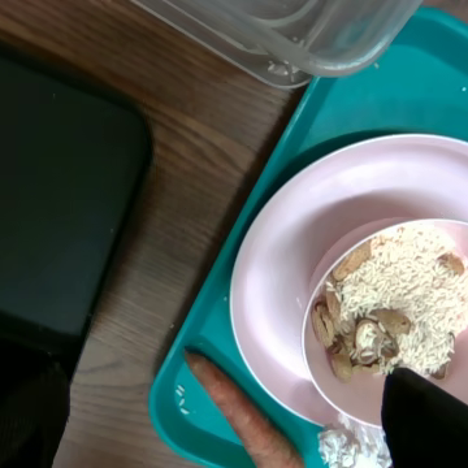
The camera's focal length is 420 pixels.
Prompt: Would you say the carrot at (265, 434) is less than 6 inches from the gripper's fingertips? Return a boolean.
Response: false

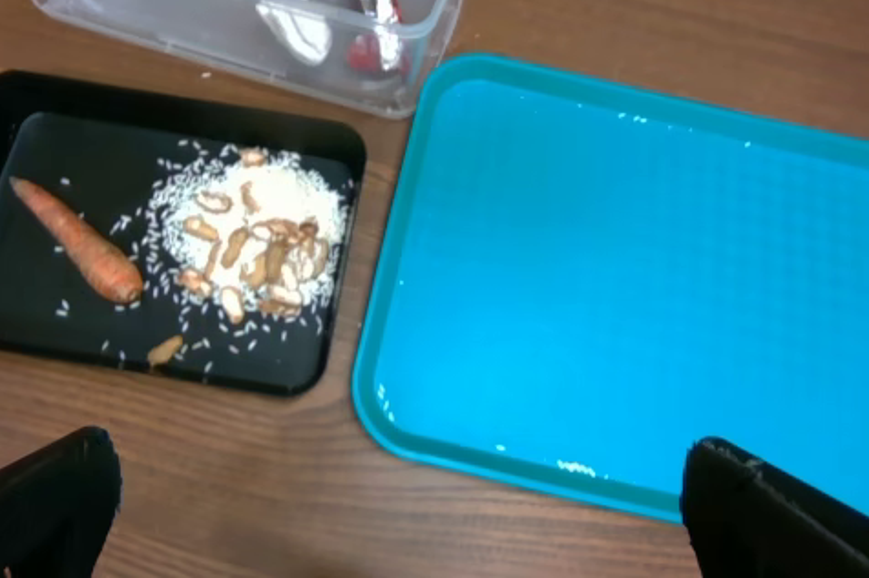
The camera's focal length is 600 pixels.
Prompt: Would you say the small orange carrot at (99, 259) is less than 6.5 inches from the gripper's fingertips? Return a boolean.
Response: false

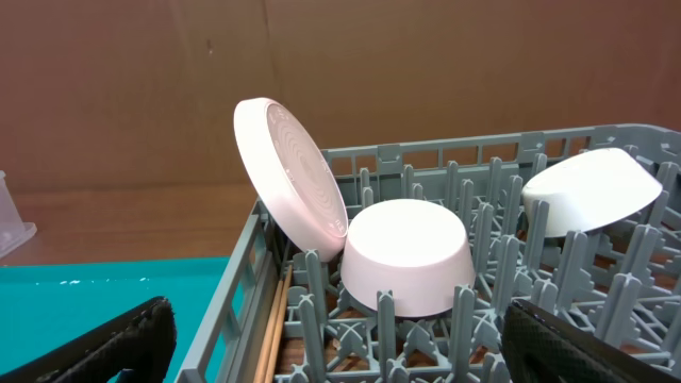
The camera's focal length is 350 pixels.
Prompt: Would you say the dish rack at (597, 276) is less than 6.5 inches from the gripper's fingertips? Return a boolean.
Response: false

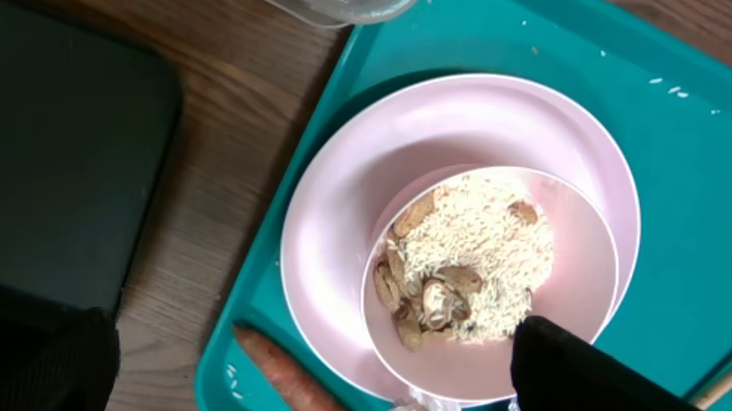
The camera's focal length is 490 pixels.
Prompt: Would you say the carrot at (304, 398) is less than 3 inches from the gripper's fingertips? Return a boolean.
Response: false

